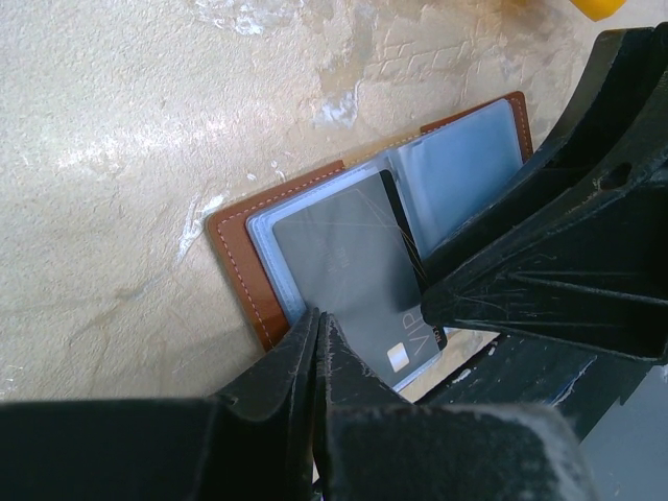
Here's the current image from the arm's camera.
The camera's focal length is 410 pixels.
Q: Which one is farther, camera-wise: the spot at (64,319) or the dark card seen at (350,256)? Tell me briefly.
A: The dark card seen at (350,256) is further away.
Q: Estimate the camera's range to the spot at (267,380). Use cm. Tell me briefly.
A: The spot at (267,380) sits about 8.4 centimetres away.
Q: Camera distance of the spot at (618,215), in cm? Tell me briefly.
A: Looks like 12.4 centimetres.
